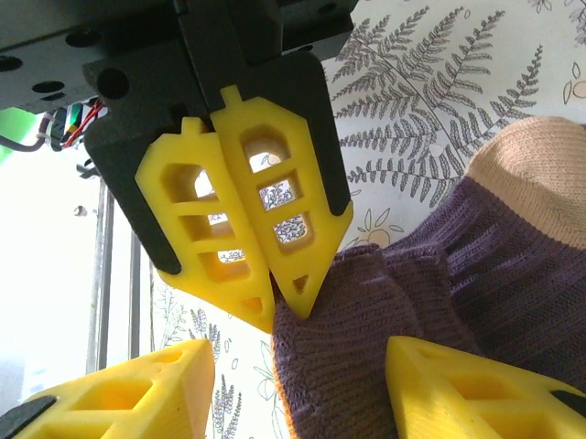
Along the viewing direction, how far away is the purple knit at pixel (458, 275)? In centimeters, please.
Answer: ~12.6 cm
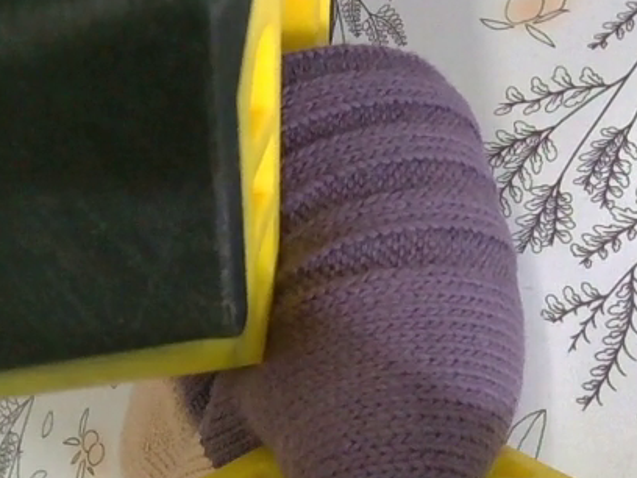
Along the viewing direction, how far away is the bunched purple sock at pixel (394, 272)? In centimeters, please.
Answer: ~7.4 cm
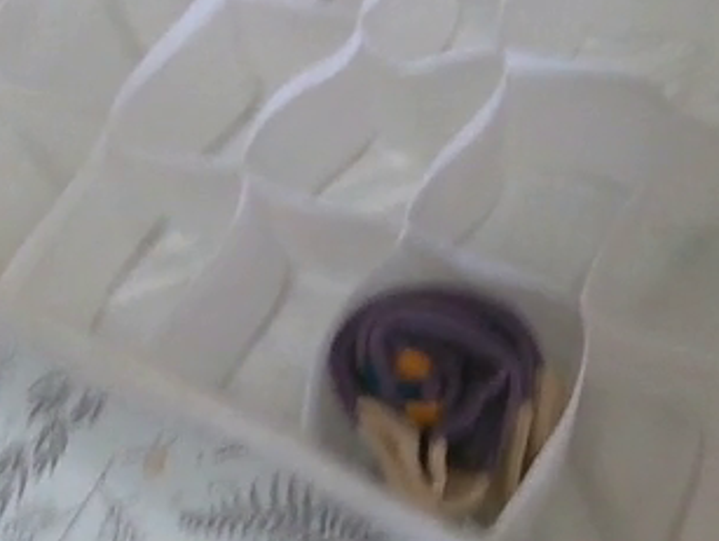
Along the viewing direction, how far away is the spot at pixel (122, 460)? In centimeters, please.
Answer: ~37.6 cm
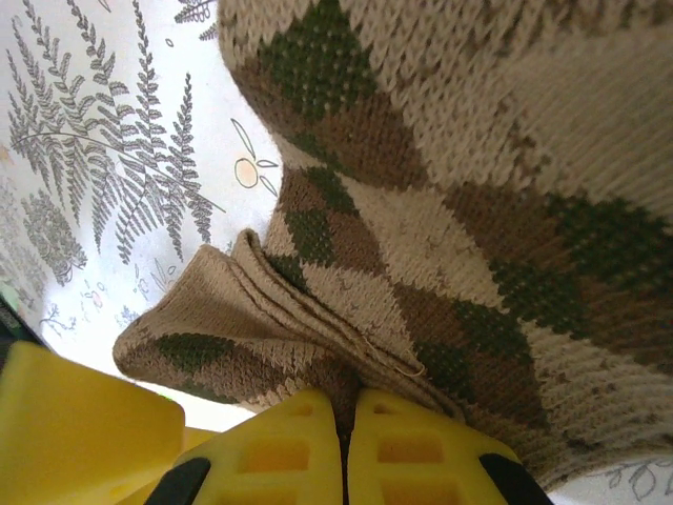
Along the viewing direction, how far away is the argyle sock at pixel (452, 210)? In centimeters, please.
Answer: ~6.5 cm
